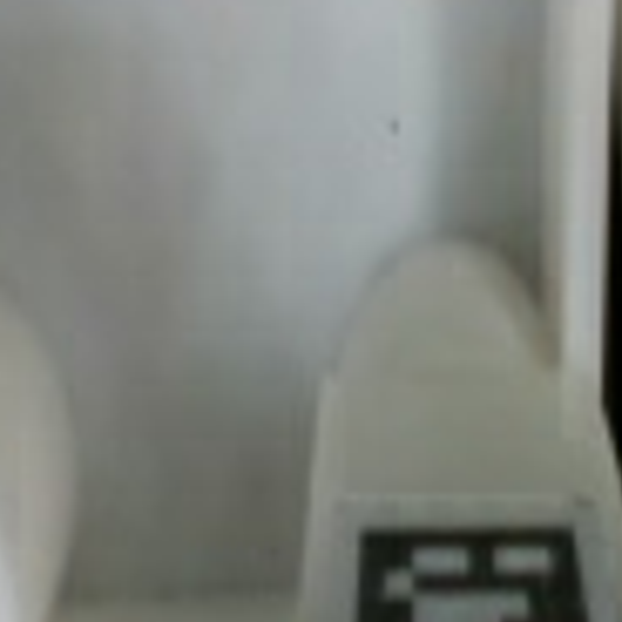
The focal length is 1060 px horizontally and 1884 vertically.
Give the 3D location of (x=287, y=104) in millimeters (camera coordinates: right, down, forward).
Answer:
(-3, -15, 143)

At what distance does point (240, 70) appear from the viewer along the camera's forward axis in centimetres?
14.3

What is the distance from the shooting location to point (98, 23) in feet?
0.471

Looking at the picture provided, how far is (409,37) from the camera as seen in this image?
0.460 feet

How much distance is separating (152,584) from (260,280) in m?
0.031

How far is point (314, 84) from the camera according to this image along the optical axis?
5.61 inches

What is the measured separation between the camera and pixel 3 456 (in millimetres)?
139

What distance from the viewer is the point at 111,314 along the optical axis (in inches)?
5.92

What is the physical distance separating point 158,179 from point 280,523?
0.032 m

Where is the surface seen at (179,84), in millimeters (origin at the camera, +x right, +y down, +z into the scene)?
(-17, -17, 144)

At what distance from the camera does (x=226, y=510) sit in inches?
6.06

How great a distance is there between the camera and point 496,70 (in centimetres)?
14.0

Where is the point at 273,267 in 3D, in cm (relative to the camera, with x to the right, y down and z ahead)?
(-0.5, -0.3, 14.7)

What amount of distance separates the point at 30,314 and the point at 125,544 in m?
0.022

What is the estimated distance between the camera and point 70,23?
0.144 m

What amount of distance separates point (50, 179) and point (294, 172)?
0.032m
